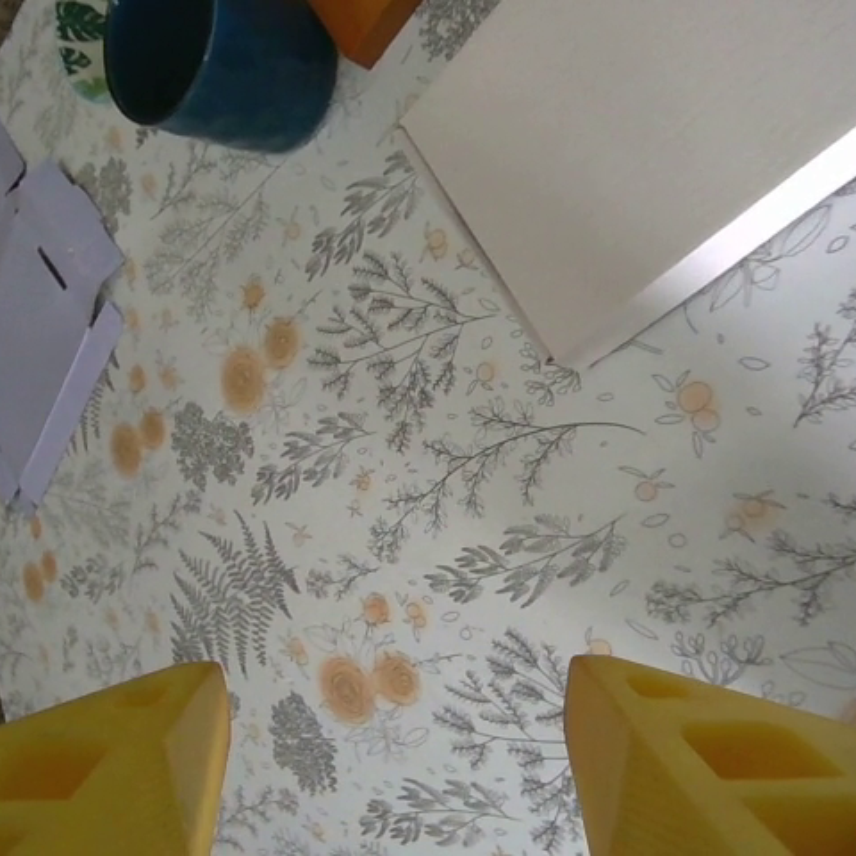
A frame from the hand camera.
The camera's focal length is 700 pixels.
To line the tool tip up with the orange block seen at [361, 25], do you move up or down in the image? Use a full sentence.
In the gripper's camera frame, the direction toward the orange block seen at [361, 25] is up.

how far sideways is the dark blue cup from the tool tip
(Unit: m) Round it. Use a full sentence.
Relative to the jaws, the side-to-side position of the dark blue cup is 0.07m left.

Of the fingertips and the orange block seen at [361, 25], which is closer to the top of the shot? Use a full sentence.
The orange block seen at [361, 25] is closer to the top edge than the fingertips.

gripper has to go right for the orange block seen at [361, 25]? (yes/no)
no

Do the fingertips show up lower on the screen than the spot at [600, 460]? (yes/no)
Yes.

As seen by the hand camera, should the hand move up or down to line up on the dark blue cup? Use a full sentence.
To line up on the dark blue cup, the camera view shows the gripper should go up.

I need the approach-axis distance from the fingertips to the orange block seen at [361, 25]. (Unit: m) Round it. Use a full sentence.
Measured along the approach axis, the fingertips are short of the orange block seen at [361, 25] by 0.31m.

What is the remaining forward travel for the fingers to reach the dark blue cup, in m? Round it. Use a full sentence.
For the fingertips to be even with the dark blue cup, the arm must advance 0.29m.

